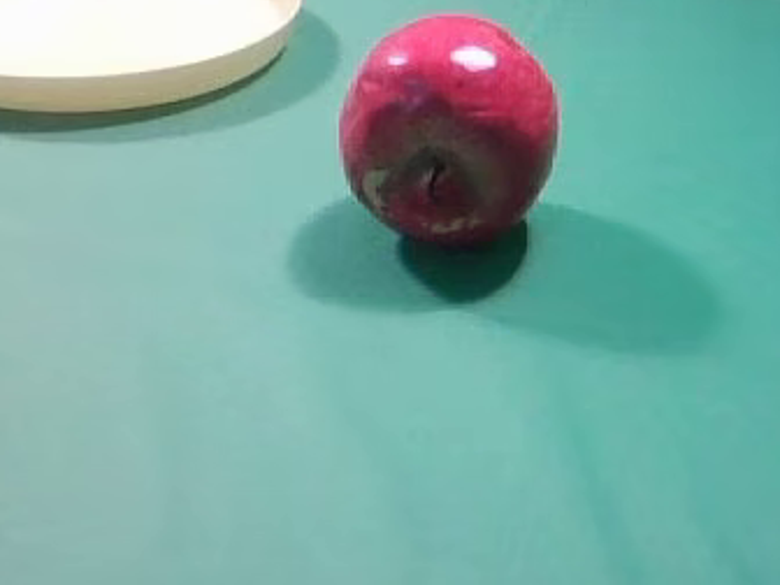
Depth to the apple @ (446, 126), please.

Roughly 44 centimetres from the viewpoint.

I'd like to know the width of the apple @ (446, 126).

Approximately 7 centimetres.

